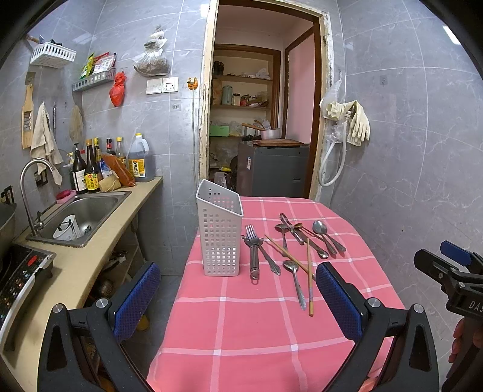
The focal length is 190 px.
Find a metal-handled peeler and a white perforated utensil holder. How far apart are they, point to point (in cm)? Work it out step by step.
Metal-handled peeler: at (254, 259), depth ≈ 38.8 cm
White perforated utensil holder: at (219, 235), depth ≈ 31.5 cm
Difference in the image plane ≈ 9.1 cm
Depth difference = 38.8 - 31.5 = 7.3 cm
Total distance = √(difference in the image plane² + depth difference²) = √(9.1² + 7.3²) = 11.7 cm
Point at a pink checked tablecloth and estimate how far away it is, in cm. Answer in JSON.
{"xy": [251, 320], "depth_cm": 25.4}
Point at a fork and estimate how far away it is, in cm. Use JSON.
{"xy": [257, 241], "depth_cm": 47.2}
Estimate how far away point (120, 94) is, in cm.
66.4
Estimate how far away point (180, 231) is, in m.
1.121
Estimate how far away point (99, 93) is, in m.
0.671
